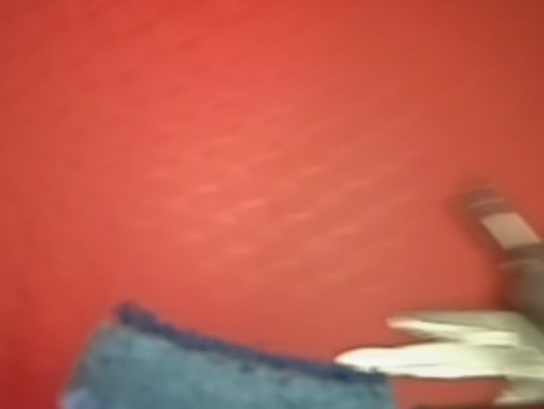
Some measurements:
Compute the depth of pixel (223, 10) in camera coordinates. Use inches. Close to 6.0 in.
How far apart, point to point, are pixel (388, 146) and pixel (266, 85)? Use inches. About 1.3 in.
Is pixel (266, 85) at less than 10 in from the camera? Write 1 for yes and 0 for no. 1
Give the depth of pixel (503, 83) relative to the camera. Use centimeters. Somewhere near 16.5 cm.
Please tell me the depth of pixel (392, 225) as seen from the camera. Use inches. The depth is 6.1 in.
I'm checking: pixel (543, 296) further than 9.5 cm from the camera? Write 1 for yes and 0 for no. 1
